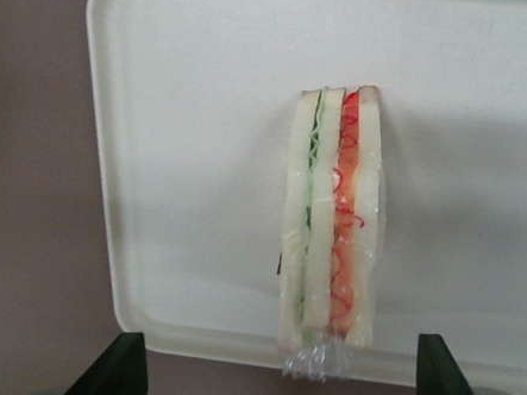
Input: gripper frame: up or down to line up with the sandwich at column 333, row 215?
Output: Up.
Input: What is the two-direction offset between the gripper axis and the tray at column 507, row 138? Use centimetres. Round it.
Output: Right: 12 centimetres, up: 6 centimetres.
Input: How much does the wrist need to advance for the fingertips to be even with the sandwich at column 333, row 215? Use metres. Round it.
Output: 0.08 metres.
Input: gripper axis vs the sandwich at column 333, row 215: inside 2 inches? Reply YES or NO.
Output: YES.
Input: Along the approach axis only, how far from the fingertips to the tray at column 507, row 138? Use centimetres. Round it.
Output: 12 centimetres.
